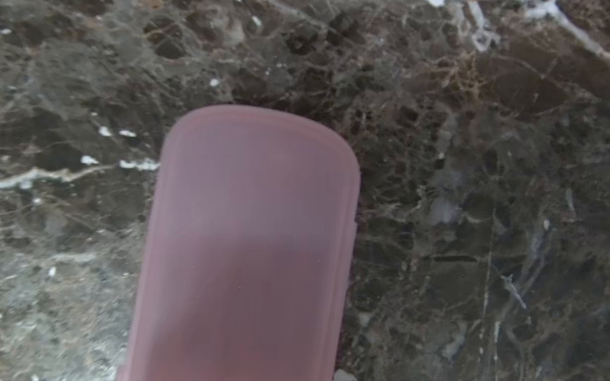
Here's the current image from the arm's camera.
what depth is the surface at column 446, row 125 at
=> The camera is 15.1 centimeters from the surface at column 446, row 125.
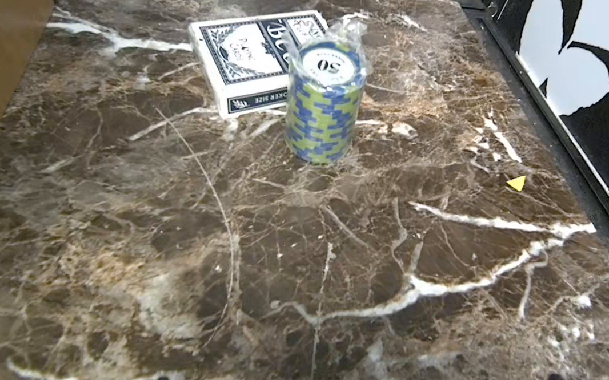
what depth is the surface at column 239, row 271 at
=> The camera is 18.3 centimeters from the surface at column 239, row 271.
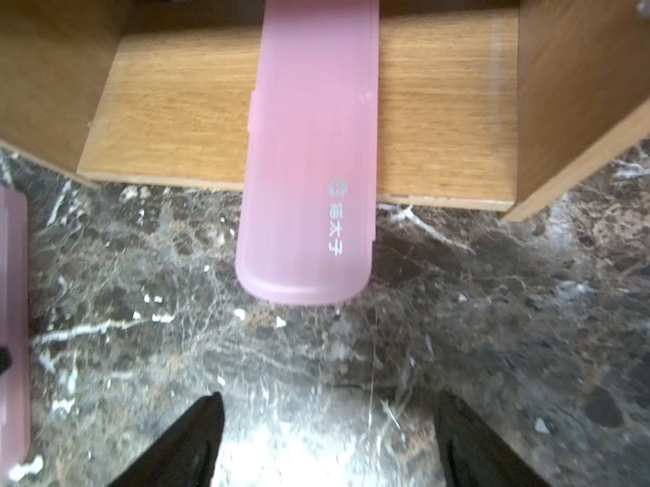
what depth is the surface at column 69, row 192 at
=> The camera is 24.1 centimeters from the surface at column 69, row 192.
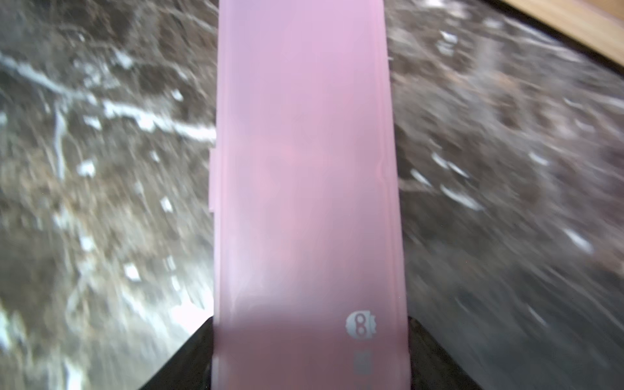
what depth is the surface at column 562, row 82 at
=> The camera is 11.4 centimeters from the surface at column 562, row 82.
